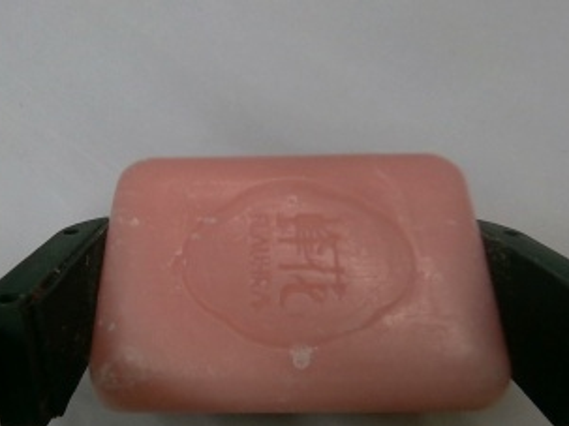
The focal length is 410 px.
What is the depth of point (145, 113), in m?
0.129
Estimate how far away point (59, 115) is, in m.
0.130
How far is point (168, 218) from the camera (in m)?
0.078
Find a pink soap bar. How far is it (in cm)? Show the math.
Pixel: (297, 293)
Edges: (103, 286), (490, 282)
Apparent size = sqrt((490 - 103)**2 + (286 - 282)**2) = 387 px
Actual size ~ 7.1 cm
Depth = focal length * actual size / apparent size = 410 * 7.1 / 387 = 7.5 cm
